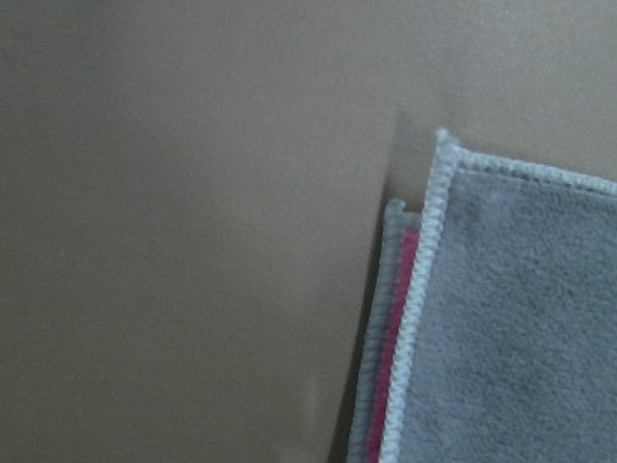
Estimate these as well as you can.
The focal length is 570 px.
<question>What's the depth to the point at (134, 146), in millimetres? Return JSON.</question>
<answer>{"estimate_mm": 163}</answer>
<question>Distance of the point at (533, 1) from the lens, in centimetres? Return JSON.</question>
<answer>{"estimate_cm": 17.7}</answer>
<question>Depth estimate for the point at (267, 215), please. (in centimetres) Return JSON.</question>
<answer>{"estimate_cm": 16.6}</answer>
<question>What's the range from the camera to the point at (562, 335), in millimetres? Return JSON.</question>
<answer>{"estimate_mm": 170}</answer>
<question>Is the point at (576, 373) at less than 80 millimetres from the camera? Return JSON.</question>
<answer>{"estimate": false}</answer>
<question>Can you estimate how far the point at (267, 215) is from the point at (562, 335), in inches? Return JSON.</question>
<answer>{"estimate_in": 3.8}</answer>
